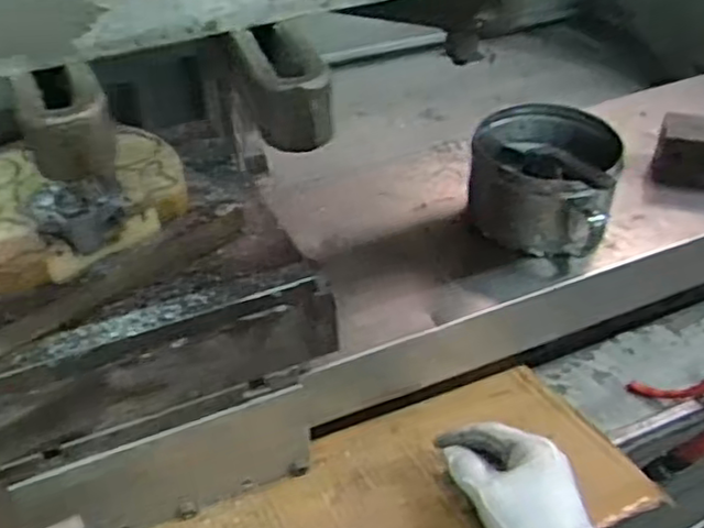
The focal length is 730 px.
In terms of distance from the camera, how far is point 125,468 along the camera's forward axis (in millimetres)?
572

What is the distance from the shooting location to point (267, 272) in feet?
1.64

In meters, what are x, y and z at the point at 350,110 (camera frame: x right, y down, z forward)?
(-0.003, -0.256, 1.226)

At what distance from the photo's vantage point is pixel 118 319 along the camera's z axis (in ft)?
1.53

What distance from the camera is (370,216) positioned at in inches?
30.11

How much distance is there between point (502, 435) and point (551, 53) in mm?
863

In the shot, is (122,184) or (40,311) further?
(122,184)

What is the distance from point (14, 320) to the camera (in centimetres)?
43.3

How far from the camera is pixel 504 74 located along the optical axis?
1.25m

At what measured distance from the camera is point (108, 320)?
46.4 centimetres

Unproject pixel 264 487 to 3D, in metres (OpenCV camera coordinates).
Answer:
(-0.072, 0.185, 0.598)

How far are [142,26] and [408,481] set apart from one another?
16.94 inches

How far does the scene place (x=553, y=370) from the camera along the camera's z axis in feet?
2.46

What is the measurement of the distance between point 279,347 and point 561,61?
2.919ft

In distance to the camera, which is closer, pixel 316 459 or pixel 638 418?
pixel 316 459

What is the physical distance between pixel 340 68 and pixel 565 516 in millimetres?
904

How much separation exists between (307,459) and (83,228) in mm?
280

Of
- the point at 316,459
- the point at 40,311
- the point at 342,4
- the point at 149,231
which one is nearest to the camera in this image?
the point at 342,4

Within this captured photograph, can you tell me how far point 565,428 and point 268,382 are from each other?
28.1cm

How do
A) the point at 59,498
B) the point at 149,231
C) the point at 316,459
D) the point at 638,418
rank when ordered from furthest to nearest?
the point at 638,418 > the point at 316,459 > the point at 59,498 > the point at 149,231

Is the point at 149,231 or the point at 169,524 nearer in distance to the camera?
the point at 149,231

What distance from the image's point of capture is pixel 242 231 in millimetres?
530

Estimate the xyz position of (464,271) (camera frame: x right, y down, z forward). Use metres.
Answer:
(0.111, 0.007, 0.724)
